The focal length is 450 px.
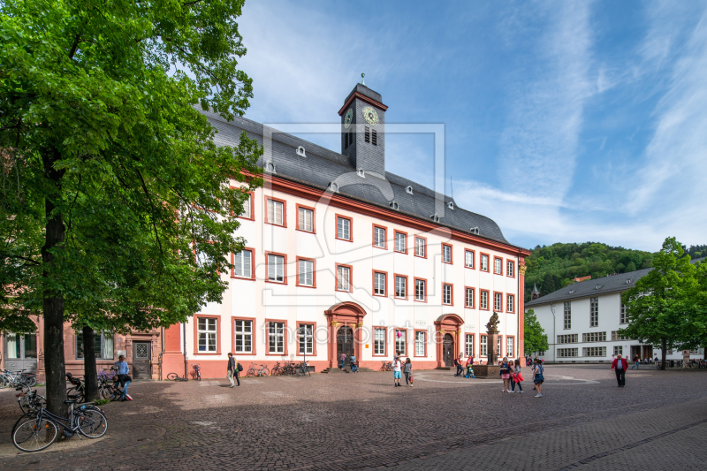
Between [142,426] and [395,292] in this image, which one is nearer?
[142,426]

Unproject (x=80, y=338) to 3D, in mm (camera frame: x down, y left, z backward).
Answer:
(5248, 13958, -23250)

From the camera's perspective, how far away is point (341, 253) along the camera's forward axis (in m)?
31.5

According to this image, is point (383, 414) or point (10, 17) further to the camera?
point (383, 414)

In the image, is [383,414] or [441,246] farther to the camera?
[441,246]

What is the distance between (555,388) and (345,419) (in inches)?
527

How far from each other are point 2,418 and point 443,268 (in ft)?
104

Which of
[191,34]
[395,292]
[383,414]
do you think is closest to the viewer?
[191,34]

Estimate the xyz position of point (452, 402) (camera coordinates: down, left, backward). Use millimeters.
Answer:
(5583, -3294, -15180)

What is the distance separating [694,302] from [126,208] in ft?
147

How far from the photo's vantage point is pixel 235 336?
25.9 metres

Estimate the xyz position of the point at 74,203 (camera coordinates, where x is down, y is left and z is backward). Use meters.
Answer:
(-0.61, 5.37, -8.75)

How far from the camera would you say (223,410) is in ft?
42.9

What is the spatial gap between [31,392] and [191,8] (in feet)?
36.9

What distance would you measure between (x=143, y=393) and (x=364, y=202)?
1998cm

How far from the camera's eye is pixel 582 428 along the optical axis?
10.4 m

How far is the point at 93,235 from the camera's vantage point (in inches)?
380

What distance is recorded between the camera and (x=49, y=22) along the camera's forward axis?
757 cm

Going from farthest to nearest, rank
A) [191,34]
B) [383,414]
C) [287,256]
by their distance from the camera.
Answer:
1. [287,256]
2. [383,414]
3. [191,34]

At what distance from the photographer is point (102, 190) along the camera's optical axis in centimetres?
916

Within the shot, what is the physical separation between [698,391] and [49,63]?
25.0 meters

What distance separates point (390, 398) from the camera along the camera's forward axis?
631 inches

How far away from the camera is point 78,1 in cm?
732
